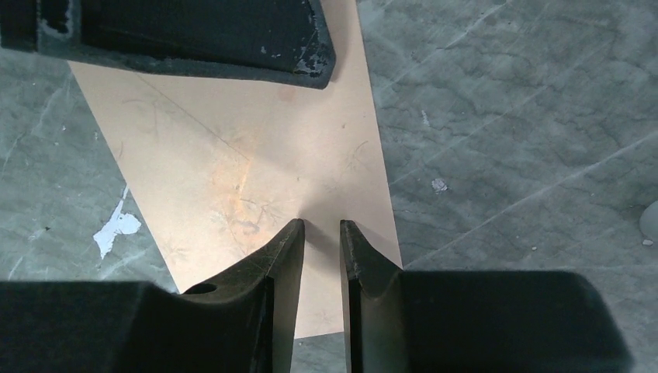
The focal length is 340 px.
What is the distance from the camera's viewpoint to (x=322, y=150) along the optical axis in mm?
139

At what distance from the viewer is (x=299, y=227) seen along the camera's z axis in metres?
0.14

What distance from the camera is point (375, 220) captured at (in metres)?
0.15

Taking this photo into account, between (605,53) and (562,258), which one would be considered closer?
(605,53)

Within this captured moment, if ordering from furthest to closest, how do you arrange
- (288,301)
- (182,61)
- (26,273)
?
(26,273) → (288,301) → (182,61)

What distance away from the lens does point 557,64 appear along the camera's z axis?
12.2cm

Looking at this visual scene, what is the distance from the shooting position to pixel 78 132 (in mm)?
142

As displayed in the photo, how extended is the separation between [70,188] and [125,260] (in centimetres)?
4.3

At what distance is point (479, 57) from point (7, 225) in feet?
0.75

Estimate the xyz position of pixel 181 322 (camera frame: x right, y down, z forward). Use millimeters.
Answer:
(-19, 17, 41)

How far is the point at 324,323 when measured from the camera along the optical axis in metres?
0.18

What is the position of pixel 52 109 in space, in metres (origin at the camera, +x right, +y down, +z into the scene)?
(-0.118, -0.032, 0.139)

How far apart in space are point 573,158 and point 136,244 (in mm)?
201

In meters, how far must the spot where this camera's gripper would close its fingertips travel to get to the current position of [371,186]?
0.03

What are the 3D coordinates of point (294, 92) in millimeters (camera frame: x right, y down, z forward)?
(-16, -35, 130)

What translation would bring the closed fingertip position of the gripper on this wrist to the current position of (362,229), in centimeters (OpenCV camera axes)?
(1.8, 0.2, 0.4)

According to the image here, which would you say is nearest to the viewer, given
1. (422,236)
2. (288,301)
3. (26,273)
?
(288,301)

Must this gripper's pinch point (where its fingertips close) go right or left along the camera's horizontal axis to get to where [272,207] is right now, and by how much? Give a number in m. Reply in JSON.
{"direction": "left", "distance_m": 0.022}

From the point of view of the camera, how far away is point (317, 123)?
0.13 m

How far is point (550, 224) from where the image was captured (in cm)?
14.8

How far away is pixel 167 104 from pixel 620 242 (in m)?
0.20

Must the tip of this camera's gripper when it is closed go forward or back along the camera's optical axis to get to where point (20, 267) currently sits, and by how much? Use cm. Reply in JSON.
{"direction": "forward", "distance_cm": 2.6}

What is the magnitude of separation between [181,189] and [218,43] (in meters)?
0.08

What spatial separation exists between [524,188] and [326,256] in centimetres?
9.2

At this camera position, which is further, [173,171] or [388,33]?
[173,171]

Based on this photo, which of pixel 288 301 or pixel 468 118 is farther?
pixel 468 118

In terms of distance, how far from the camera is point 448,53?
0.401ft
